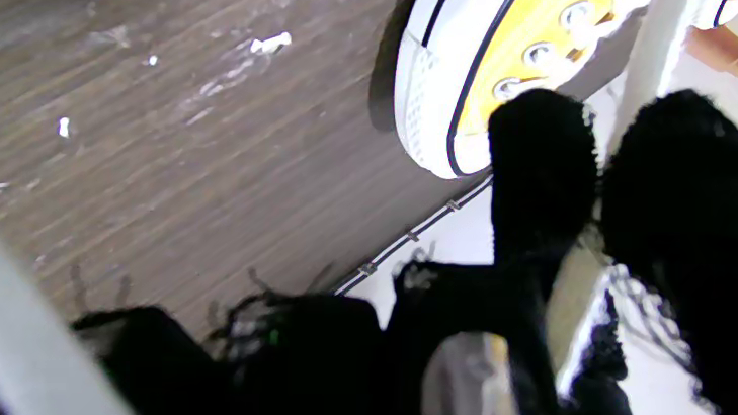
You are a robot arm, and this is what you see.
Query: does point (544, 66) exceed 40 cm in distance from the camera
A: No B: Yes
Result: A
Query: Using depth, how far is point (249, 229) from point (213, 111)?
A: 10 cm B: 20 cm
Result: A
Query: How distant is point (544, 66) from point (46, 145)?
A: 4 cm B: 17 cm C: 7 cm D: 11 cm
Result: B
Query: depth from camera for point (256, 35)
A: 58 cm B: 17 cm C: 32 cm D: 107 cm
Result: B
Query: How long would a straight line from point (263, 251) to point (176, 187) be?
A: 11 cm B: 18 cm
Result: A
Query: Which of point (176, 187) and point (249, 229) is the camera farther from?
A: point (176, 187) B: point (249, 229)
Result: B
Query: Where along the depth axis is point (46, 145), counting from the camera?
A: 22 cm B: 7 cm C: 10 cm D: 15 cm
Result: D
Query: Under 10 cm from the camera, point (213, 111)?
A: Yes B: No
Result: B
